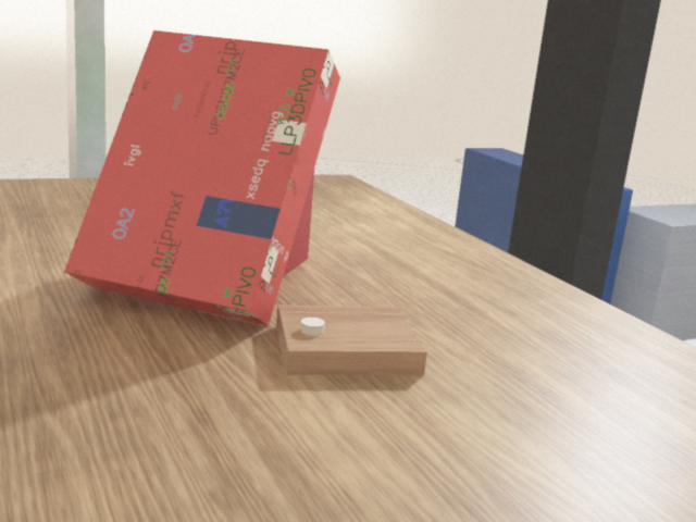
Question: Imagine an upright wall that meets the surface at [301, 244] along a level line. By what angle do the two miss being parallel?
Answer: 0 deg.

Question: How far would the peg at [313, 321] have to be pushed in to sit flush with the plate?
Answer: 0.7 cm.

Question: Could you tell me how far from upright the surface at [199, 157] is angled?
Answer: 34 deg.

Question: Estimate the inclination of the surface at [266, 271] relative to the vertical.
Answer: 2 deg.

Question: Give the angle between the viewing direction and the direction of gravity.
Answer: 72 deg.

